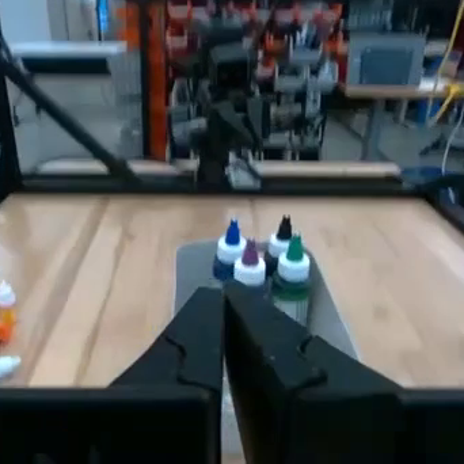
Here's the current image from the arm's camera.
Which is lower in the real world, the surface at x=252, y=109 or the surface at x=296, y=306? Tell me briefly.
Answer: The one that's lower is the surface at x=296, y=306.
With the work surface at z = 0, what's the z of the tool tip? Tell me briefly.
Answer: The tool tip's height over the work surface is 0.245 m.
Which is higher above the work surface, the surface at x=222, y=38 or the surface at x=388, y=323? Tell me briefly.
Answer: Of the surface at x=222, y=38 and the surface at x=388, y=323, the surface at x=222, y=38 is higher.
